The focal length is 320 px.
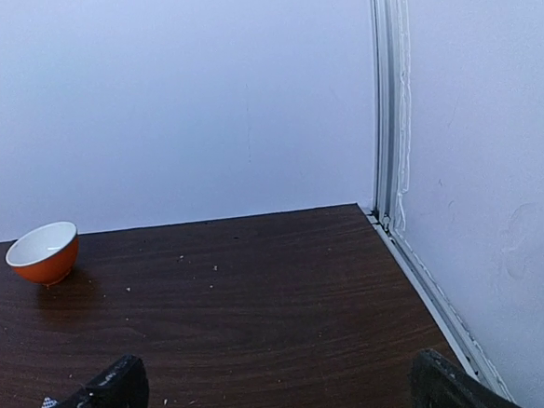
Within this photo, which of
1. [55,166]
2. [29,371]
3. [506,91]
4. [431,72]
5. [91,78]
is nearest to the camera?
[506,91]

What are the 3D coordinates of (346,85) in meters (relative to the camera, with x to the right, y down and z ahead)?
(0.110, -0.175, 0.435)

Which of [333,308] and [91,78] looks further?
[91,78]

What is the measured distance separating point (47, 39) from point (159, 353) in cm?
48.1

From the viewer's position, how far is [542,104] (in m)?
0.164

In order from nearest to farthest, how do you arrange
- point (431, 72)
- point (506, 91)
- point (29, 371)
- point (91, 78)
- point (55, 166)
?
point (506, 91)
point (29, 371)
point (431, 72)
point (91, 78)
point (55, 166)

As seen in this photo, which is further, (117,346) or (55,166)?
(55,166)

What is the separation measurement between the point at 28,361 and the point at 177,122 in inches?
14.66

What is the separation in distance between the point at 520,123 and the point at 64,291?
529 mm

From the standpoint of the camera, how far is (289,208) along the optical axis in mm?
513

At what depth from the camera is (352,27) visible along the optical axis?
39.8 centimetres

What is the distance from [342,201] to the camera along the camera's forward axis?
0.515 meters

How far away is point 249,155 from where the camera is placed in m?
0.472

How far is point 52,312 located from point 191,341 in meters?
0.197

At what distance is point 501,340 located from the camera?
230 mm

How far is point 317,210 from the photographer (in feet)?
1.622

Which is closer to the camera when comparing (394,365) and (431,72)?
(394,365)

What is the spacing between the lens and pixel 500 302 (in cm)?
23.6

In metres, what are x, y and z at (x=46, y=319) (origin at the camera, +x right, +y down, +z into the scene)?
(-0.273, 0.138, 0.298)

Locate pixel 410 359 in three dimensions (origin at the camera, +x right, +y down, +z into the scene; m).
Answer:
(0.118, 0.132, 0.230)

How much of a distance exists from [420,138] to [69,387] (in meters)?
0.488

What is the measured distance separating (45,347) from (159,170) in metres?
0.308

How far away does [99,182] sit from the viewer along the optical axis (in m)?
0.472
